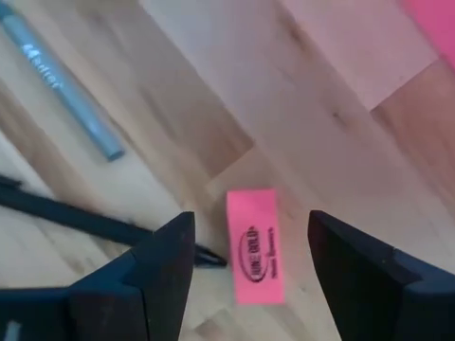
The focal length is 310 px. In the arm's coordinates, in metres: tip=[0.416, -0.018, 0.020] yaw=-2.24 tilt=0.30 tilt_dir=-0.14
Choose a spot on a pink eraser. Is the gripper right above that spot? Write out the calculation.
Pink eraser: at (253, 247)
Where the gripper would land: (259, 209)
Gap right in the image ≈ -0.002 m
Gap up in the image ≈ -0.017 m
Image right, in the arm's axes = (cos(yaw), sin(yaw)) = (cos(-2.24), sin(-2.24)) = (-0.620, -0.784)
Image up, in the arm's axes = (-sin(yaw), cos(yaw)) = (0.784, -0.620)
Move = gap right × image right + gap up × image up = -0.002 × (-0.620, -0.784) + (-0.017) × (0.784, -0.620) = (-0.012, 0.012) m
New position = tip + move = (0.416, -0.018) + (-0.012, 0.012) = (0.404, -0.006) m
Length of the move = √((-0.012)² + 0.012²) = 0.017 m
Lined up (within 0.02 m)? 0.017 < 0.02, so yes
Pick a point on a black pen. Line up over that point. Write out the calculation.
Black pen: at (60, 213)
Where the gripper would land: (259, 209)
Gap right in the image ≈ -0.090 m
Gap up in the image ≈ -0.005 m
Image right, in the arm's axes = (cos(yaw), sin(yaw)) = (cos(-2.24), sin(-2.24)) = (-0.620, -0.784)
Image up, in the arm's axes = (-sin(yaw), cos(yaw)) = (0.784, -0.620)
Move = gap right × image right + gap up × image up = -0.090 × (-0.620, -0.784) + (-0.005) × (0.784, -0.620) = (0.052, 0.074) m
New position = tip + move = (0.416, -0.018) + (0.052, 0.074) = (0.468, 0.056) m
Length of the move = √(0.052² + 0.074²) = 0.090 m
Lined up before the move (within 0.02 m)? 0.090 ≥ 0.02, so no
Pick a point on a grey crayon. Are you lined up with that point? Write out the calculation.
Grey crayon: at (55, 80)
Where the gripper would land: (259, 209)
Gap right in the image ≈ -0.088 m
Gap up in the image ≈ 0.054 m
Image right, in the arm's axes = (cos(yaw), sin(yaw)) = (cos(-2.24), sin(-2.24)) = (-0.620, -0.784)
Image up, in the arm's axes = (-sin(yaw), cos(yaw)) = (0.784, -0.620)
Move = gap right × image right + gap up × image up = -0.088 × (-0.620, -0.784) + 0.054 × (0.784, -0.620) = (0.097, 0.036) m
New position = tip + move = (0.416, -0.018) + (0.097, 0.036) = (0.513, 0.018) m
Length of the move = √(0.097² + 0.036²) = 0.103 m
Lined up (within 0.02 m)? 0.103 ≥ 0.02, so no
